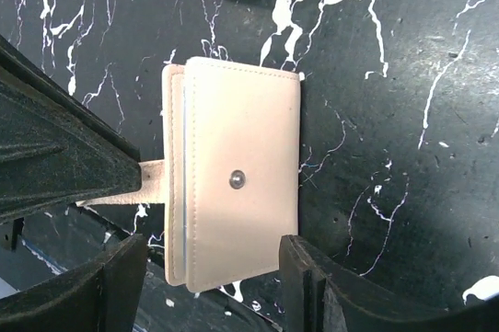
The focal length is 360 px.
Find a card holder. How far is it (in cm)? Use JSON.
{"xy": [226, 178], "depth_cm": 16.8}
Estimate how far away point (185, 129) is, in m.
0.15
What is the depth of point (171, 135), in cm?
15.3
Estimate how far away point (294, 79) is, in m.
0.19
